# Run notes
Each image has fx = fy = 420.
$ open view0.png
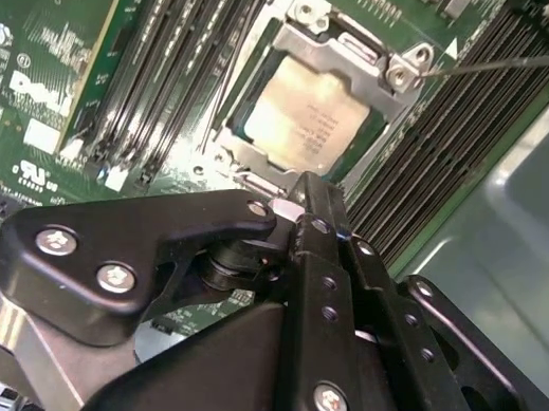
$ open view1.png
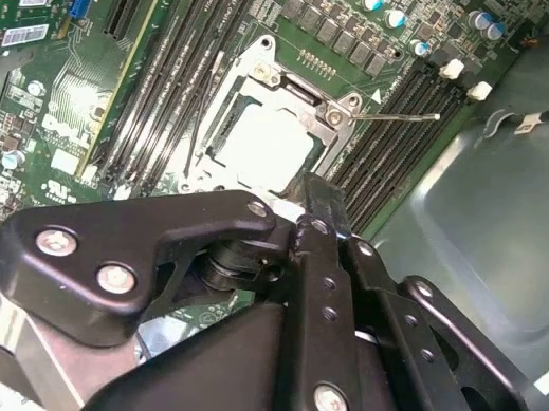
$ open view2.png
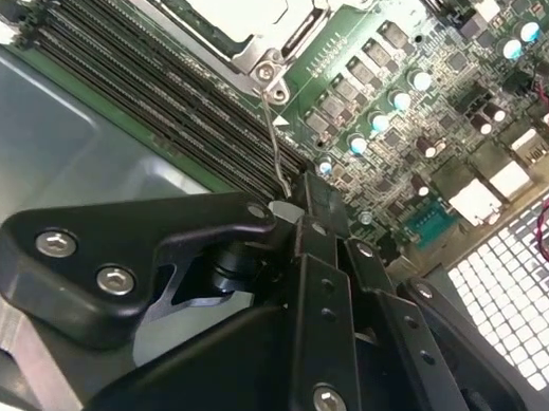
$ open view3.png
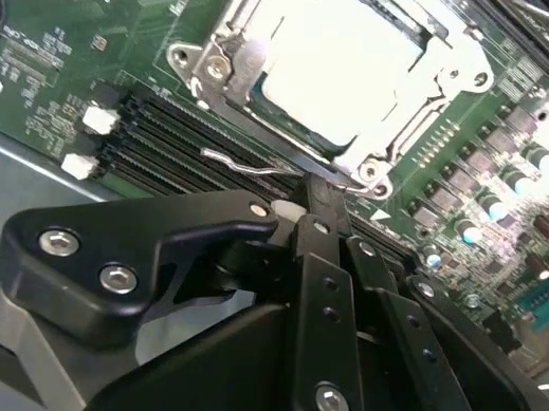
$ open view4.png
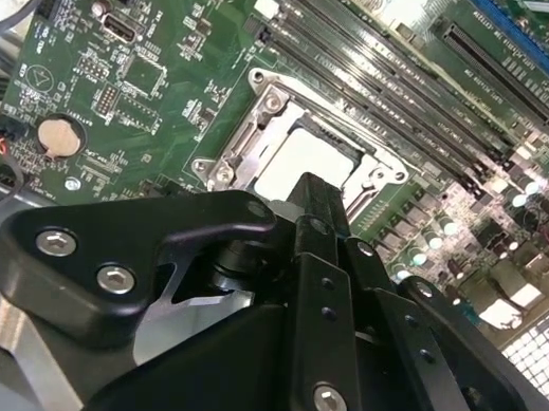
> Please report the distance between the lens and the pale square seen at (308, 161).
22.1cm.
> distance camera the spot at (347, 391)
6.5cm.
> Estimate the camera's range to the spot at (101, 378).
6.4cm.
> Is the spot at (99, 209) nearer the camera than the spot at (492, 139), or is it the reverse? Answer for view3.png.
The spot at (99, 209).
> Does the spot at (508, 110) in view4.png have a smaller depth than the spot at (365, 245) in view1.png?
No.
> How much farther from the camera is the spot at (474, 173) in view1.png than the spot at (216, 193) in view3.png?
11.3cm.
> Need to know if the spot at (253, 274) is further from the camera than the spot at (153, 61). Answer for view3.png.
No.
